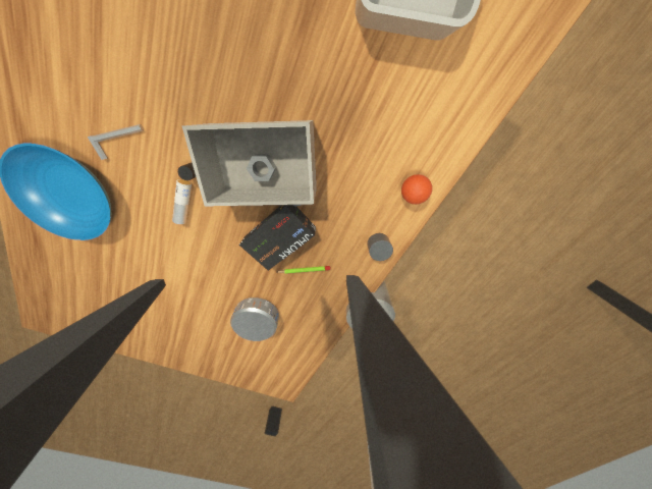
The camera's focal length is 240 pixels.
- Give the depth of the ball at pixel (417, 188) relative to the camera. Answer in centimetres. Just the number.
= 30.9
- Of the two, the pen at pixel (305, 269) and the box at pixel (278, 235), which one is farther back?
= pen
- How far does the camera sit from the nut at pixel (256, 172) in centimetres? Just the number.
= 32.8
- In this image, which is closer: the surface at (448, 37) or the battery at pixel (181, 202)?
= surface at (448, 37)
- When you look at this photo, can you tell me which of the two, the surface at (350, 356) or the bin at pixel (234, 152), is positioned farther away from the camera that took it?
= surface at (350, 356)
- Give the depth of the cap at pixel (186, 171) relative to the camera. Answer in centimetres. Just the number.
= 31.5
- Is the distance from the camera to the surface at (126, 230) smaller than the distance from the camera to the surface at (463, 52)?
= Nope
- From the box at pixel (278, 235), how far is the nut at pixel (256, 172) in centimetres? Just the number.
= 9.2
